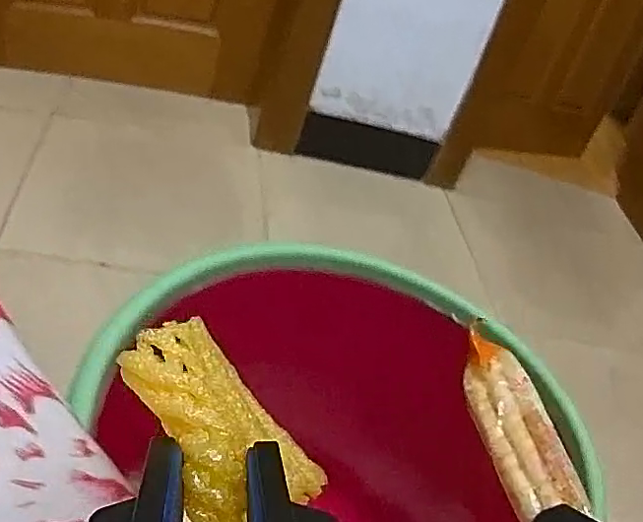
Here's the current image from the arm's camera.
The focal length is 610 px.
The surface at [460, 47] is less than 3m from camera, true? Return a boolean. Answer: true
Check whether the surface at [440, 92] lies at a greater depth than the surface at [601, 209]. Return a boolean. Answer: false
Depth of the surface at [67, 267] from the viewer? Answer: approximately 0.98m
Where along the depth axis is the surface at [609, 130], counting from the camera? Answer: approximately 2.35m
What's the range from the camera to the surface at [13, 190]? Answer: approximately 1.07m
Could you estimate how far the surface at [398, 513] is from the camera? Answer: approximately 0.42m
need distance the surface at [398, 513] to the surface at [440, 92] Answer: approximately 1.17m
